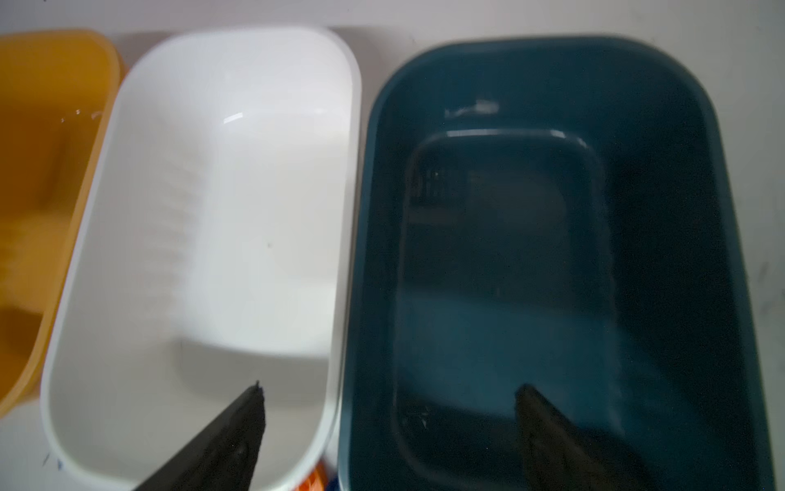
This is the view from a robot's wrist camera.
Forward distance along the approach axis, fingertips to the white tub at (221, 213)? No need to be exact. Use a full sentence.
Projected onto the approach axis, the distance from the fingertips to the white tub at (221, 213) comes to 6 inches.
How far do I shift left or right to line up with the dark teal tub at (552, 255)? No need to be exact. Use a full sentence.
Measured sideways from the fingers, the position of the dark teal tub at (552, 255) is 4 inches to the right.
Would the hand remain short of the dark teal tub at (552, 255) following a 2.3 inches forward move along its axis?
yep
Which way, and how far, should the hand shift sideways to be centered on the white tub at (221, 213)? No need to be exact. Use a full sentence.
The lateral move that lines the hand up with the white tub at (221, 213) is 5 inches to the left.
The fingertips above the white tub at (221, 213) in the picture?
Nope.
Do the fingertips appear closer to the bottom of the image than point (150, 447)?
Nope.
